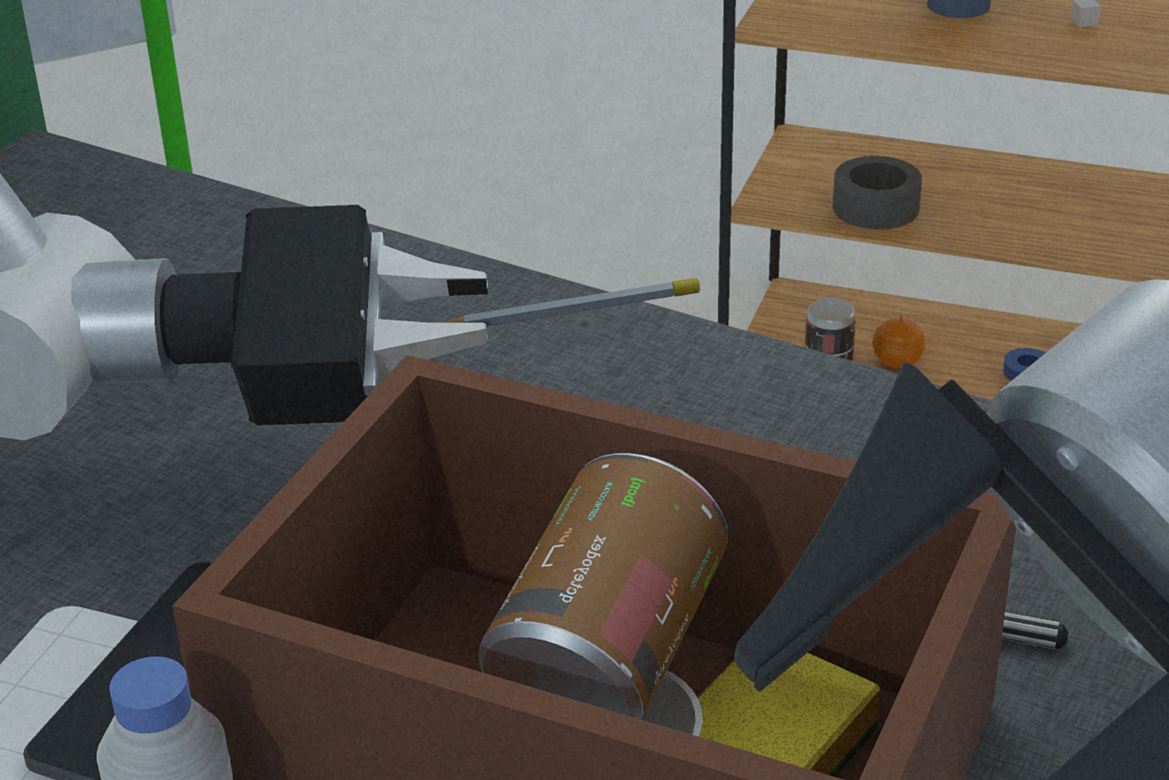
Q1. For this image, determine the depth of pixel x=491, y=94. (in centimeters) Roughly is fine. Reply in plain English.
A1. It's roughly 350 centimetres from the lens.

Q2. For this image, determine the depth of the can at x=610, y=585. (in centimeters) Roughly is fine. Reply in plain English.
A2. It's roughly 80 centimetres from the lens.

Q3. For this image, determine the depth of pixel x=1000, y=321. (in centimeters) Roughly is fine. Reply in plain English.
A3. It's roughly 284 centimetres from the lens.

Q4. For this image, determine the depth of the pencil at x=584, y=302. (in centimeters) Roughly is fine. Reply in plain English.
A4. It's roughly 101 centimetres from the lens.

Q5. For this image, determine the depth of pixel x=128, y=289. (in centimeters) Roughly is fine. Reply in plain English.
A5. It's roughly 99 centimetres from the lens.

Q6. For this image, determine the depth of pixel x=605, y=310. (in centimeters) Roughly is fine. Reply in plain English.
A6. It's roughly 120 centimetres from the lens.

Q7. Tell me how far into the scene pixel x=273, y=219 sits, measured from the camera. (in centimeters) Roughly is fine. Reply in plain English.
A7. About 102 centimetres from the camera.

